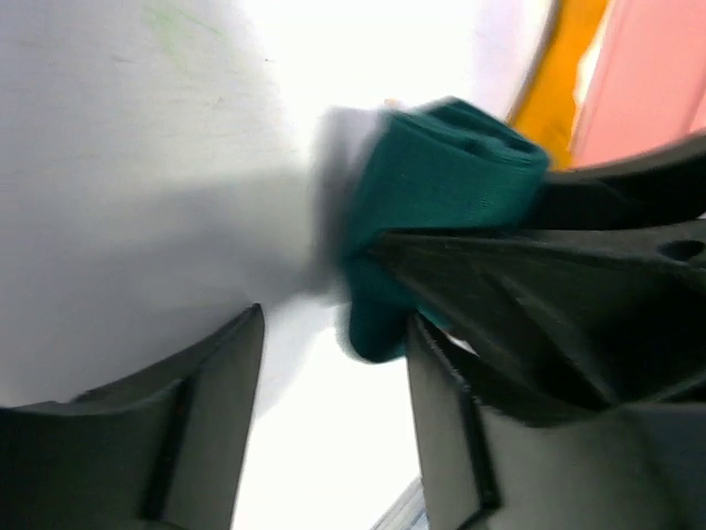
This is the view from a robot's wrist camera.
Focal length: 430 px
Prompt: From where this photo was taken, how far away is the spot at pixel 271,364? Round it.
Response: 17 centimeters

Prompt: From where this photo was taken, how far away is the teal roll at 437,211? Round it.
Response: 13 centimeters

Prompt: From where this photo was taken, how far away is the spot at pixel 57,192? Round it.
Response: 10 centimeters

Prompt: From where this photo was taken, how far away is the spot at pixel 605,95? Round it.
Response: 37 centimeters

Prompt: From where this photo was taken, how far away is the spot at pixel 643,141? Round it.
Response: 36 centimeters

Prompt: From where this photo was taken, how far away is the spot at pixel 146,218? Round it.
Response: 11 centimeters

